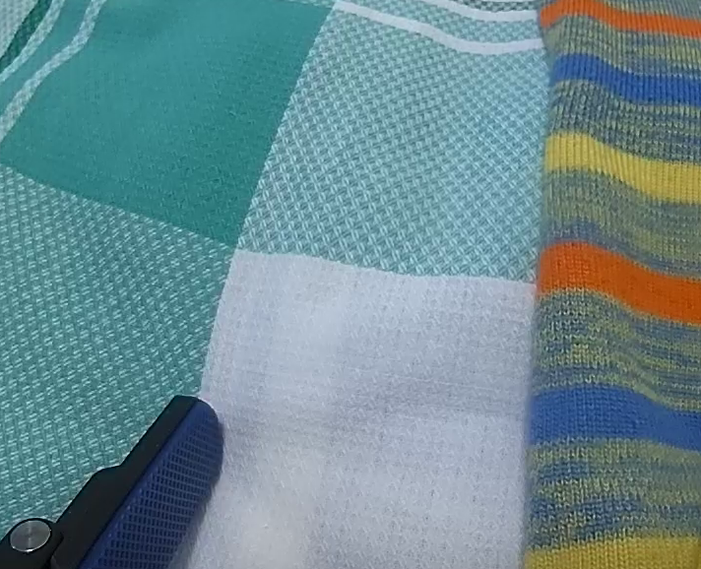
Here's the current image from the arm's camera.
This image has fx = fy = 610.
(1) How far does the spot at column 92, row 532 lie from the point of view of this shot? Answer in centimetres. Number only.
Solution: 7.4
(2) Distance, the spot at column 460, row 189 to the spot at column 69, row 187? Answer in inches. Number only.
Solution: 3.4
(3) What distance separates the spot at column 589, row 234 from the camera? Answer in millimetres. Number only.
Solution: 105
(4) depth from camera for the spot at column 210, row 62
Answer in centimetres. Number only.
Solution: 14.4
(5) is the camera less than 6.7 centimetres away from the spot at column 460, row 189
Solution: Nope
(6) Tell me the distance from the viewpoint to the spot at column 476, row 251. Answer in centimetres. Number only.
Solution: 11.2
